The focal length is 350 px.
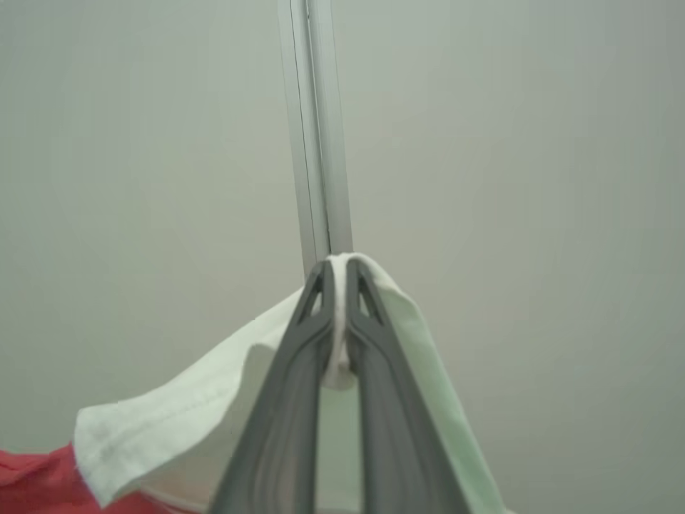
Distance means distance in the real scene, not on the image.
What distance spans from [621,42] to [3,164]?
932 millimetres

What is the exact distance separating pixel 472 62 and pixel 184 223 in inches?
17.30

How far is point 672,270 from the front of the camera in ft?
1.207

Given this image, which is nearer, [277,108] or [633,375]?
[633,375]

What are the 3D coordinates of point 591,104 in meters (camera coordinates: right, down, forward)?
(0.279, -0.171, 0.381)

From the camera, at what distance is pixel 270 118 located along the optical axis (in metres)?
0.472

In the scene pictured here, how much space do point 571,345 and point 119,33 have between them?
76.1 centimetres

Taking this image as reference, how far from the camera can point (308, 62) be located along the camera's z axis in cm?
45.5

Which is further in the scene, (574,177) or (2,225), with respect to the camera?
(2,225)

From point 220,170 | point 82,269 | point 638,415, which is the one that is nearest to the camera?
point 638,415

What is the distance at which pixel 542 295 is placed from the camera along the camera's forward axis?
15.82 inches

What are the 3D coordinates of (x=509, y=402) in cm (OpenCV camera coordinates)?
(19.8, 17.4, 41.3)

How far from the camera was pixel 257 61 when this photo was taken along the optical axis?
47.2cm

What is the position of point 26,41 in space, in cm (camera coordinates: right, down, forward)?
(-53.6, -36.6, 56.2)

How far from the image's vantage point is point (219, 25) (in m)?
0.481

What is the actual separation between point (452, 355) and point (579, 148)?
0.920 ft

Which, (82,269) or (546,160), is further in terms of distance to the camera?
(82,269)

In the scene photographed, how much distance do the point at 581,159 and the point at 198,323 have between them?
54.1cm

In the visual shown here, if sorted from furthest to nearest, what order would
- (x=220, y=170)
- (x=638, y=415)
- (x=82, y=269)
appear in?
(x=82, y=269) > (x=220, y=170) > (x=638, y=415)

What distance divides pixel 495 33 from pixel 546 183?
187mm

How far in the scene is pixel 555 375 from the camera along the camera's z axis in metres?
0.400

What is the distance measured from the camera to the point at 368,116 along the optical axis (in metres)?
0.441

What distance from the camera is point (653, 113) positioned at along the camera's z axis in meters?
0.367
